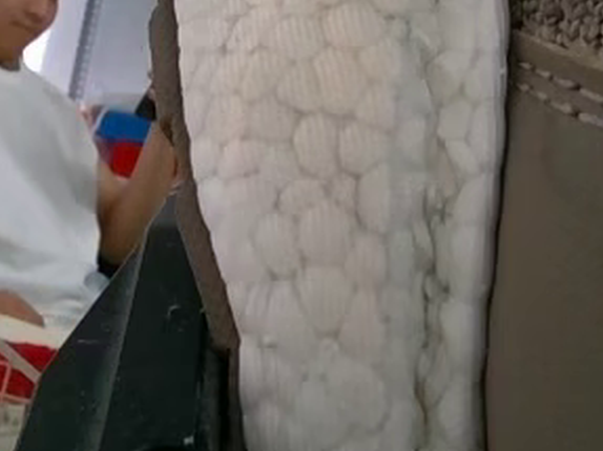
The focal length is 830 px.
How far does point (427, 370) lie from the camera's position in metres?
0.060

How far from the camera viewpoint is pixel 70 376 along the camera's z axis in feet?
0.205

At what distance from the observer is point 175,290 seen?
68 millimetres

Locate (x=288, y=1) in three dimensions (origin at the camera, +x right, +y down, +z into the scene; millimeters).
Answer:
(-1, -17, 62)

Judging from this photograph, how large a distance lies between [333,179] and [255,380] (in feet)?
0.052

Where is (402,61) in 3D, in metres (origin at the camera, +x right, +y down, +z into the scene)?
(0.007, -0.012, 0.060)

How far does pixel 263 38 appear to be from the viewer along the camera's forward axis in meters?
0.062

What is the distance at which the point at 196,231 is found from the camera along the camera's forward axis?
64 mm

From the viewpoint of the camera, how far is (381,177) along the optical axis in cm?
5.9

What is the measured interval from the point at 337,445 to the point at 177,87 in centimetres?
3.0

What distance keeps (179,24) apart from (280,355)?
0.027 metres

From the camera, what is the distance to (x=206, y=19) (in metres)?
0.064

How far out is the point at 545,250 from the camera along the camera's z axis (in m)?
0.058

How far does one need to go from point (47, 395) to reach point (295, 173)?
0.080ft

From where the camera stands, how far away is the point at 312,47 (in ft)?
0.199

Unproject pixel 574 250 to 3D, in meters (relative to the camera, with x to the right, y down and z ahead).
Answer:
(0.019, 0.002, 0.058)

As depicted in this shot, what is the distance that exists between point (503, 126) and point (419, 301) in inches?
0.55
